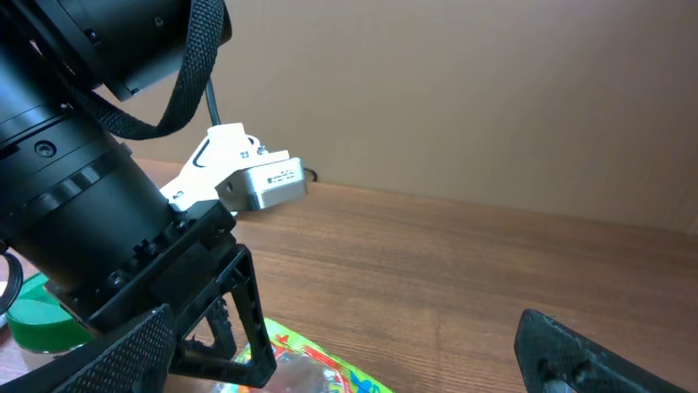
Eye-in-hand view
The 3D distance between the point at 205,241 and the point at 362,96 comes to 18.4 inches.
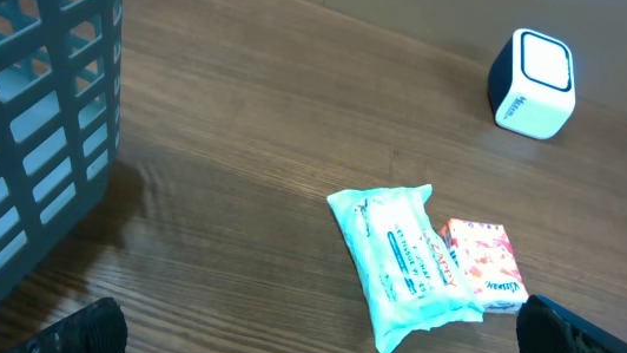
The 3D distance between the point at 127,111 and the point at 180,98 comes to 2.0 inches.
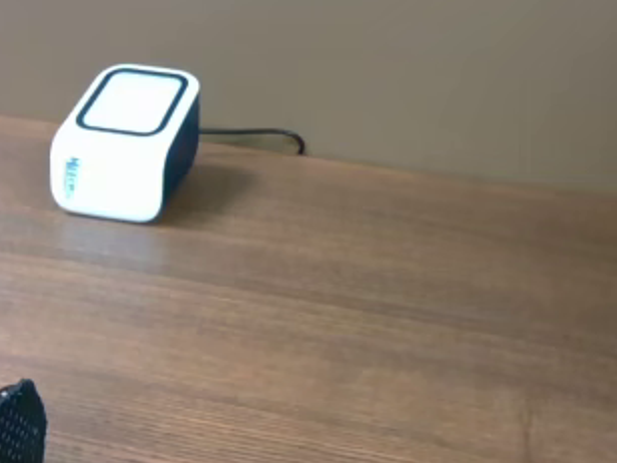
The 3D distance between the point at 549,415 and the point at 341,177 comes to 12.2 inches.
